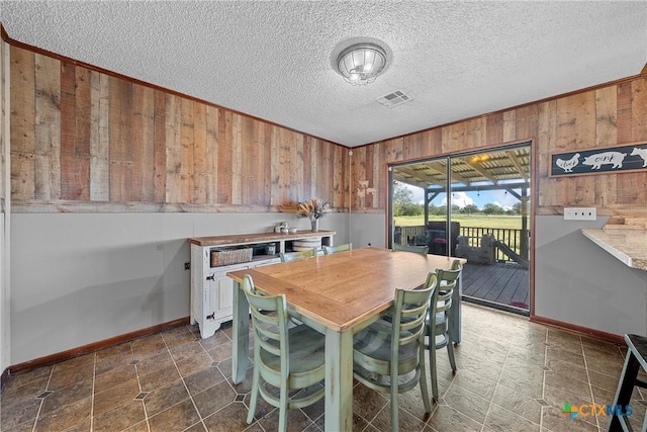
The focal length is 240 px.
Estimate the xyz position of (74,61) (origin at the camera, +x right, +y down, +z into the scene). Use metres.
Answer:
(-2.18, -1.35, 2.14)

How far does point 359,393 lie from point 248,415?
2.48 ft

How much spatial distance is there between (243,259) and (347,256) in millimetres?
1187

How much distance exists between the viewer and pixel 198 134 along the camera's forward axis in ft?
9.41

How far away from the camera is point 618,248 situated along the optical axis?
1.53 metres

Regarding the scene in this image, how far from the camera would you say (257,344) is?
1379 millimetres

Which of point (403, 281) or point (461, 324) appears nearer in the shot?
point (403, 281)

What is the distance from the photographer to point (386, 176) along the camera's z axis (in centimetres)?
433

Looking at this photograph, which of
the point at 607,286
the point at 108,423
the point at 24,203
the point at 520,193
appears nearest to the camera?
the point at 108,423

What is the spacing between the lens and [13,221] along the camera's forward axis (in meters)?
1.91

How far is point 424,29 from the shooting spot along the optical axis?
1.74 meters

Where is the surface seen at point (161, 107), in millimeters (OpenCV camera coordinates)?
(-1732, -1155, 2604)

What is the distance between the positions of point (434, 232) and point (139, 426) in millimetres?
3864

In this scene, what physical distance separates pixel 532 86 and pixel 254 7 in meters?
2.74

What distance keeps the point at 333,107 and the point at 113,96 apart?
88.6 inches

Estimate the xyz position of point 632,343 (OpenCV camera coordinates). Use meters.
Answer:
(1.57, 0.65, 1.24)

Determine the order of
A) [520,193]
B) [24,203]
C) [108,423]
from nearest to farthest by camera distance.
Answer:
[108,423] → [24,203] → [520,193]

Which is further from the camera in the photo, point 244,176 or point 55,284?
point 244,176

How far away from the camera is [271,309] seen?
47.2 inches

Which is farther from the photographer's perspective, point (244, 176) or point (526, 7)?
point (244, 176)

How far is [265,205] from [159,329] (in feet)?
6.15

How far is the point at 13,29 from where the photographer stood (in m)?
1.77

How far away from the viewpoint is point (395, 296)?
129cm
